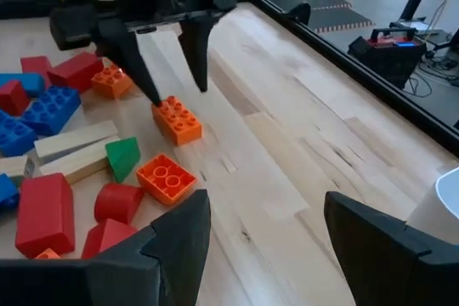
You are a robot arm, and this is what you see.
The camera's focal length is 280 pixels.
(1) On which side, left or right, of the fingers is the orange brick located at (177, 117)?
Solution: I'd say left.
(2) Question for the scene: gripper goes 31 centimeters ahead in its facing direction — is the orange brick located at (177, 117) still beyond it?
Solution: No
